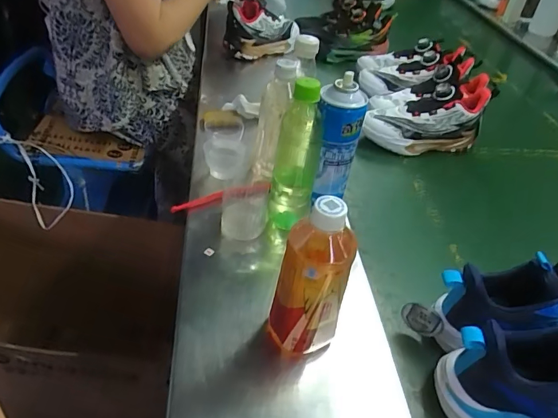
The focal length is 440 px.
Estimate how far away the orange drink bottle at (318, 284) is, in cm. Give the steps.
Edge pixels: (334, 195), (295, 354)
True span ≈ 16.5 cm
Span in the image = √((334 − 295)² + (354 − 195)²) = 164 px
Depth = focal length × true span ÷ span in the image = 440 × 16.5 ÷ 164 = 44.3 cm
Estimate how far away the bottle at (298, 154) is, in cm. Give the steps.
Edge pixels: (310, 77), (284, 231)
True span ≈ 20.4 cm
Span in the image = √((310 − 284)² + (231 − 77)²) = 156 px
Depth = focal length × true span ÷ span in the image = 440 × 20.4 ÷ 156 = 57.5 cm
